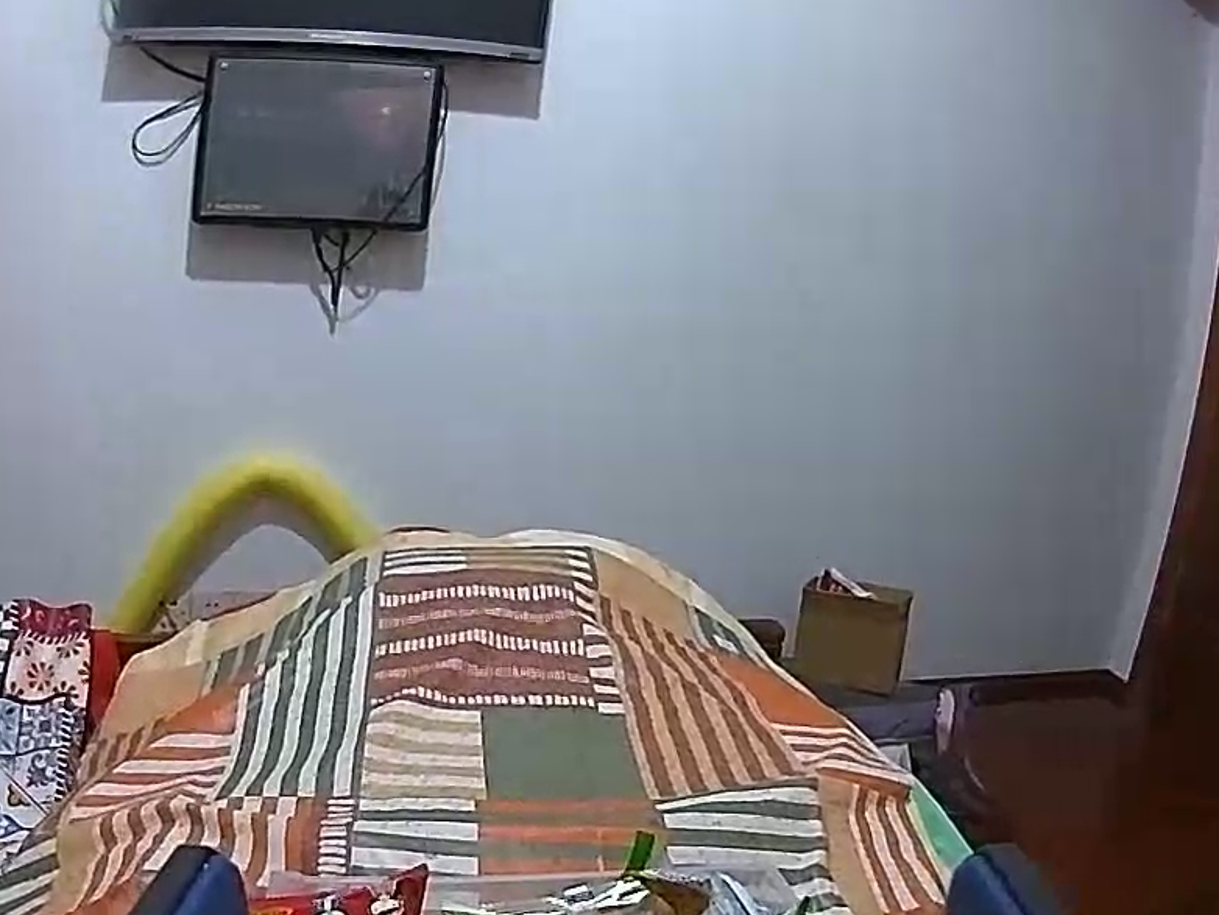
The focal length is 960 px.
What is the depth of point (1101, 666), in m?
2.376
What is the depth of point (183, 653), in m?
0.941
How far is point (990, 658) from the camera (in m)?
2.236
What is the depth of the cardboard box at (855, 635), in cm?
177.4
